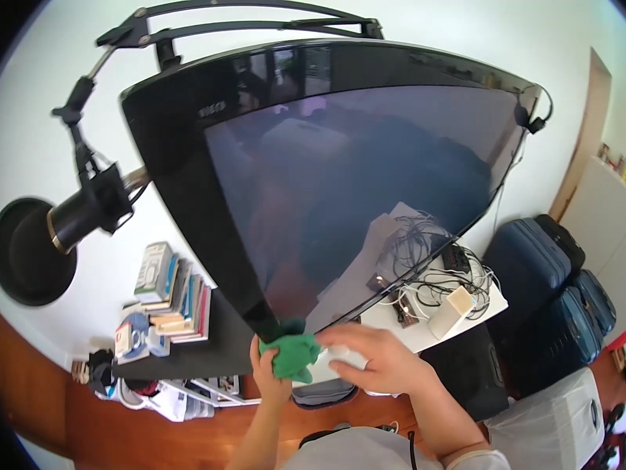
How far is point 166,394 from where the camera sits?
31.23 inches

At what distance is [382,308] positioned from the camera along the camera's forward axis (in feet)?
2.459

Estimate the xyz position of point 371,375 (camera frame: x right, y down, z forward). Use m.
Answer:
(0.066, 0.165, 0.241)

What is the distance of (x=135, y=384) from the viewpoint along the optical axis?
0.718m

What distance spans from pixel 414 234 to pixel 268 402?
81.6cm

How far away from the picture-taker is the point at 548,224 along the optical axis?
1.082 m

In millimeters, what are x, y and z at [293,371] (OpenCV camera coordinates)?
(-44, 269, 420)

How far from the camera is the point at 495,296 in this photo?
705mm

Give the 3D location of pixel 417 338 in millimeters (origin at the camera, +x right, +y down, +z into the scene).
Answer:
(339, 337, 680)

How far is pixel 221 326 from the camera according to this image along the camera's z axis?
1.426 meters

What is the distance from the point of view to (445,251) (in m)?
0.850

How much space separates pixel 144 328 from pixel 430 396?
3.496 feet

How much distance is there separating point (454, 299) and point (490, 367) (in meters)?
0.461

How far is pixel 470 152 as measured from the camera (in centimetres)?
146.0

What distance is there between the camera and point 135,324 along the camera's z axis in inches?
31.58
